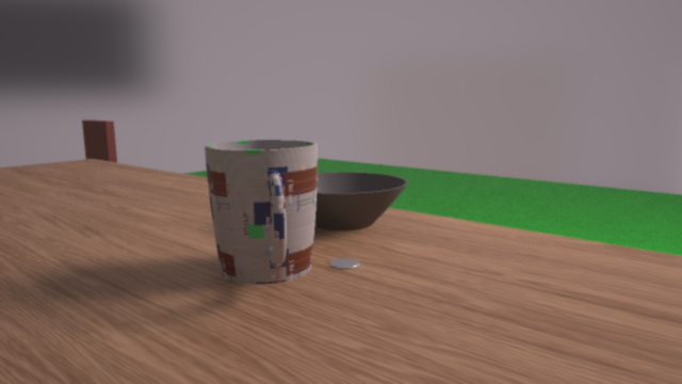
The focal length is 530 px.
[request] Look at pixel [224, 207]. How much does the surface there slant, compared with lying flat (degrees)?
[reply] ~86°
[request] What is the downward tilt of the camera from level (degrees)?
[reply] ~11°
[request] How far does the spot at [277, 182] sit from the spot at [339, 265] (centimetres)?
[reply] ~11.5 cm
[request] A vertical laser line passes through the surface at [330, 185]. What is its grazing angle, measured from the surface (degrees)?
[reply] ~38°
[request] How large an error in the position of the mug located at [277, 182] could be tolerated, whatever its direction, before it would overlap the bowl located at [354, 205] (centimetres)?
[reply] ~5.2 cm
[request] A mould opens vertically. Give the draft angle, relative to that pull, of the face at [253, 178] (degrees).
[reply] ~2°
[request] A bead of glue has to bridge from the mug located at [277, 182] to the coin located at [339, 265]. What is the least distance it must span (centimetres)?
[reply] ~1.6 cm
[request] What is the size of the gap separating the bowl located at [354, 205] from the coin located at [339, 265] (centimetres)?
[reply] ~7.5 cm
